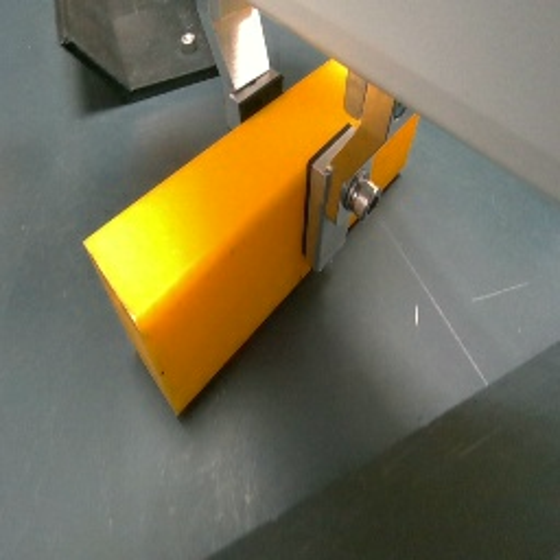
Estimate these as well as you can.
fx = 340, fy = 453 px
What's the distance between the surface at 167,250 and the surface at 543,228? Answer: 0.183 m.
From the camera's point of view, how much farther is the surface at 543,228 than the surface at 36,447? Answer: 0.049 m.
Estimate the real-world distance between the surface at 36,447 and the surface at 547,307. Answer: 0.213 m.
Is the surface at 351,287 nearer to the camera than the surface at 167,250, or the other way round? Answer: The surface at 167,250.
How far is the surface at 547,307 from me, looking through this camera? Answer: 0.150 m.
